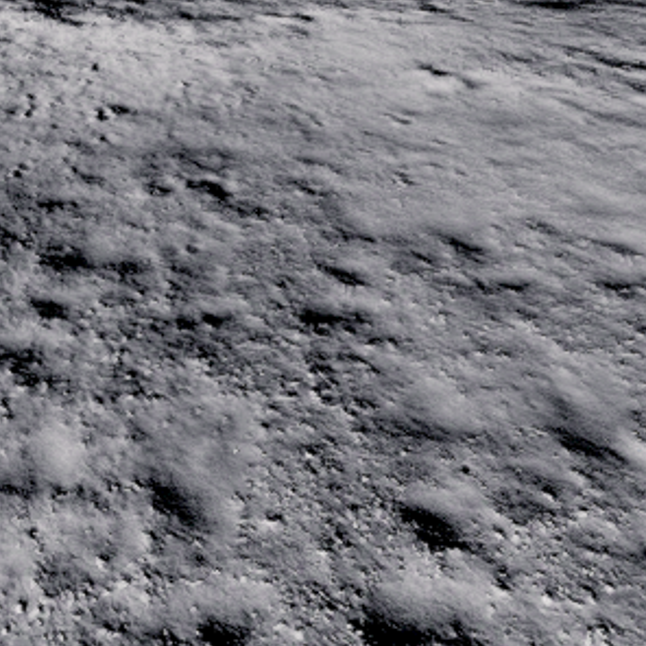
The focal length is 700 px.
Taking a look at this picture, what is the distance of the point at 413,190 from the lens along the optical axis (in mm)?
12106

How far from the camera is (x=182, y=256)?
10573 mm

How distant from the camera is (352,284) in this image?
32.4 ft

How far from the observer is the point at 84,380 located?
332 inches

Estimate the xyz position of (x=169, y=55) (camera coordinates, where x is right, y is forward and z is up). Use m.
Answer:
(-4.56, 19.48, 7.91)

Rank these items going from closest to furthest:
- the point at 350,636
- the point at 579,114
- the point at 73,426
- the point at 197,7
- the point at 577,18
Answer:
1. the point at 350,636
2. the point at 73,426
3. the point at 579,114
4. the point at 577,18
5. the point at 197,7

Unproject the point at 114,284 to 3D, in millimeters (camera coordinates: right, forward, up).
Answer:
(-2979, 10010, 602)

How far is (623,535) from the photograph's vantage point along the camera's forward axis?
21.9 feet

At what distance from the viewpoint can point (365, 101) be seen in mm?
15857

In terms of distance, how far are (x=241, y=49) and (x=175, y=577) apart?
16.9 metres

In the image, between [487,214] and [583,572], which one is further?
[487,214]

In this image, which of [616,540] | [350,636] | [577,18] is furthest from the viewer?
[577,18]

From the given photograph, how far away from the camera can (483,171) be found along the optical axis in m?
12.7

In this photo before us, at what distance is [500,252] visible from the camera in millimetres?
10443

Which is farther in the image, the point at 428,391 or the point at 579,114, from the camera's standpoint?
the point at 579,114

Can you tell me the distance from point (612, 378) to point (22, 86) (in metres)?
16.1

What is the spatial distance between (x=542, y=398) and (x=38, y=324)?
636 centimetres

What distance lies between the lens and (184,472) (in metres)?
7.35

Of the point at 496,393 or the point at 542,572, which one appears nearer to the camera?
the point at 542,572

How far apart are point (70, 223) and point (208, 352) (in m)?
4.36

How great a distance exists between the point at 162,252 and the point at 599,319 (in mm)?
6284

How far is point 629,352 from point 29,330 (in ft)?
24.7

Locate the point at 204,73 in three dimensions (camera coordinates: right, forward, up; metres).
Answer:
(-3.24, 18.00, 6.80)
